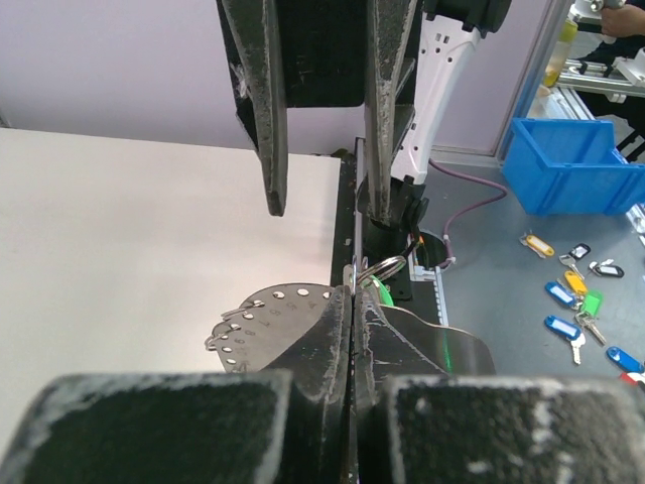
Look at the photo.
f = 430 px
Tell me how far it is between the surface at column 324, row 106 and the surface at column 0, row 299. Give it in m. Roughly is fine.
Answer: around 0.58 m
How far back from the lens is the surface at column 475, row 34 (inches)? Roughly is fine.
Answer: around 19 in
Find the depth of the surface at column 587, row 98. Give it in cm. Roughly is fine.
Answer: around 121 cm
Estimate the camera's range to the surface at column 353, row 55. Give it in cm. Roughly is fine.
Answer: around 19 cm
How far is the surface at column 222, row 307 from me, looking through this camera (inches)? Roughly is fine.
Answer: around 23 in
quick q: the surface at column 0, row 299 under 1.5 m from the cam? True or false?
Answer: true
